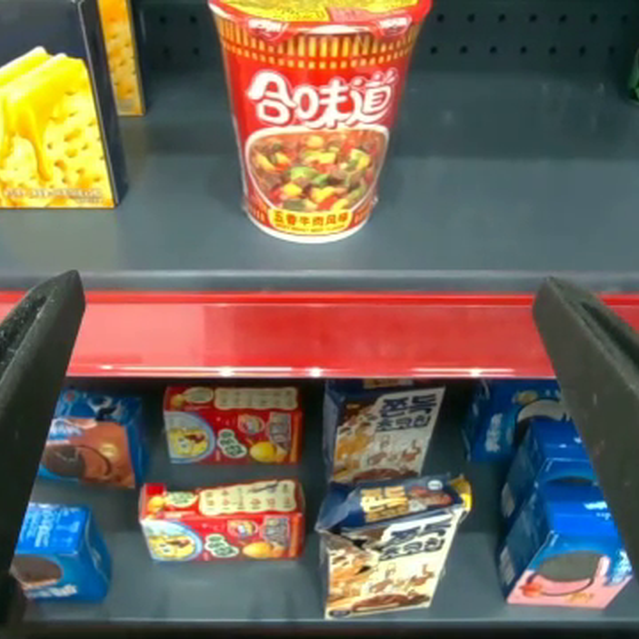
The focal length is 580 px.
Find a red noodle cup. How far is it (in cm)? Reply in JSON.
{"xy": [316, 52], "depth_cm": 22.4}
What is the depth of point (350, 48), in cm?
22.3
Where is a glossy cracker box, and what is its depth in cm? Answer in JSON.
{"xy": [233, 425], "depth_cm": 63.2}
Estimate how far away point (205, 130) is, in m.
0.38
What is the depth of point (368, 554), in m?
0.47
